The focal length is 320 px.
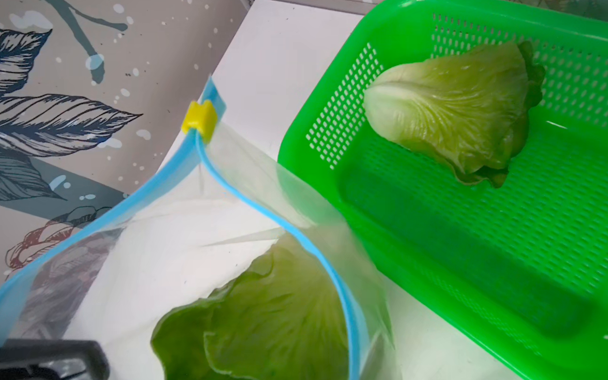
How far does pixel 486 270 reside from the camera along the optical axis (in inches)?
12.65

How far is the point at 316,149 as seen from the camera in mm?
396

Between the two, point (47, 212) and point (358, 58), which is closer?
point (358, 58)

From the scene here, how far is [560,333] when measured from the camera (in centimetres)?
27.8

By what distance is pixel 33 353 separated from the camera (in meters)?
0.10

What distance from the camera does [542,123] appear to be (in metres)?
0.35

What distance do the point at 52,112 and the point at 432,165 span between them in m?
0.57

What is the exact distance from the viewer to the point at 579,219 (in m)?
0.30

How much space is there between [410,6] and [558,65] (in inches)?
6.30

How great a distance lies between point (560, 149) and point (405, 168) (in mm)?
161

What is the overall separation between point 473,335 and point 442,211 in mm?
158

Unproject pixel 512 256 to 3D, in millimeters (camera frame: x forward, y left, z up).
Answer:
(315, -219, -65)

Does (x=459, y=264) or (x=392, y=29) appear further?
(x=392, y=29)

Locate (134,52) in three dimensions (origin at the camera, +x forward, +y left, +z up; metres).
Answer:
(0.581, 0.289, 0.215)

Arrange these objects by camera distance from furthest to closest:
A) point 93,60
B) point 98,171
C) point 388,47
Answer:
point 98,171 > point 93,60 > point 388,47

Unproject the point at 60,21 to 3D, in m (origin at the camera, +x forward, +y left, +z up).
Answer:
(0.496, 0.348, 0.222)

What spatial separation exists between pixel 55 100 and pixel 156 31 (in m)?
0.20

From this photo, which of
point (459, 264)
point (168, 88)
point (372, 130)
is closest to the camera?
point (459, 264)

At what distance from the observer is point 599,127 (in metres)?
0.31

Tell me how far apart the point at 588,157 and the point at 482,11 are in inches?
6.98

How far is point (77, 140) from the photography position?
0.56 meters

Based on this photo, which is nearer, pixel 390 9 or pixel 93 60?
pixel 390 9

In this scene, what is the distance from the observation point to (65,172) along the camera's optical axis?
0.56 m
